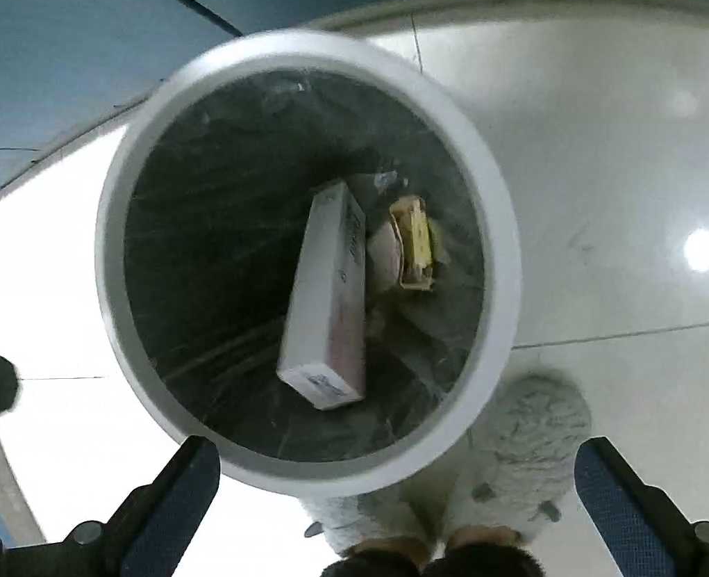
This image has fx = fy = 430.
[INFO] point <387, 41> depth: 34.6 cm
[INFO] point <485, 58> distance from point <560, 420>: 33.5 cm
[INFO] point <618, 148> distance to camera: 32.2 cm
